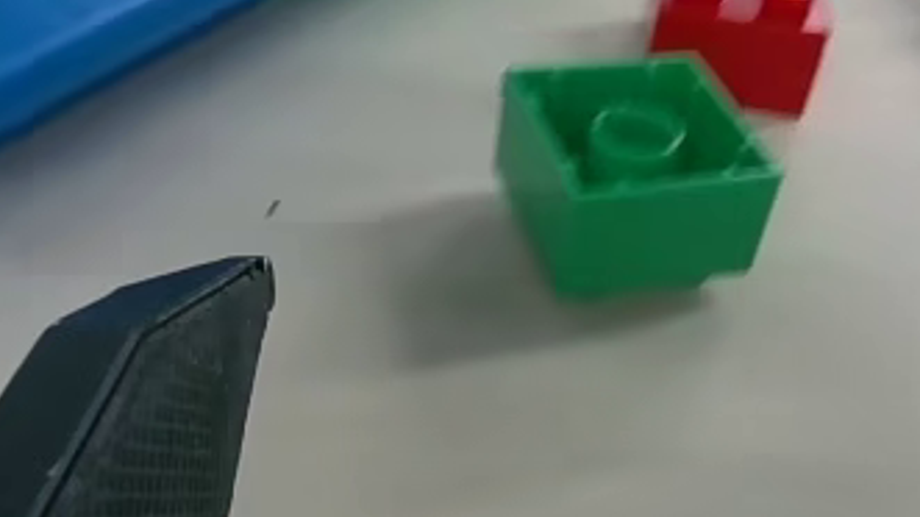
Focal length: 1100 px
### What gripper opening do I need for the green block near column 637, row 176, in centimeters? Tell me briefly.
4.2 cm

